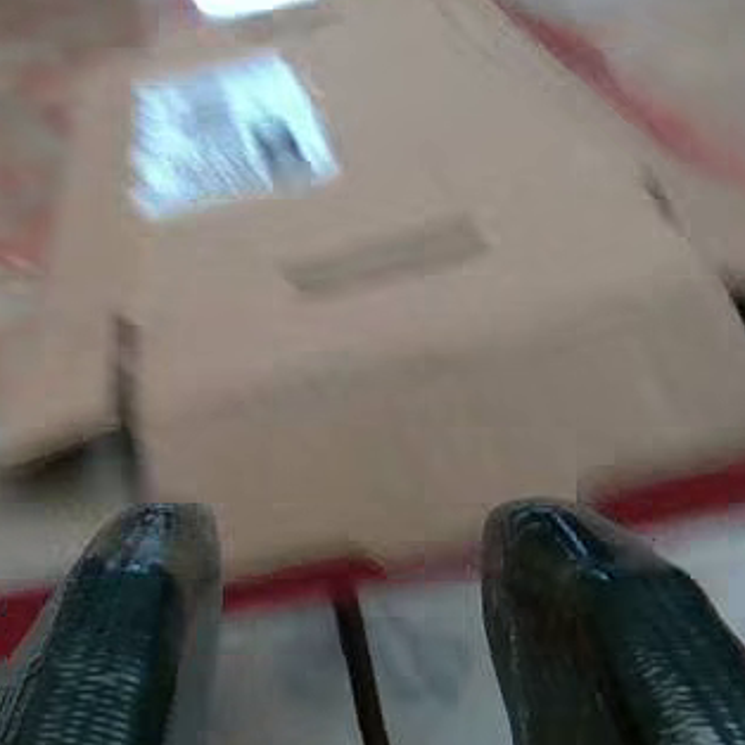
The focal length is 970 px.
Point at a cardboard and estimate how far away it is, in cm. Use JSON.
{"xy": [444, 328], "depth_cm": 16.8}
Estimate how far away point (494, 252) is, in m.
0.184
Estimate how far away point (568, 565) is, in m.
0.078
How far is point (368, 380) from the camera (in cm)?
16.4
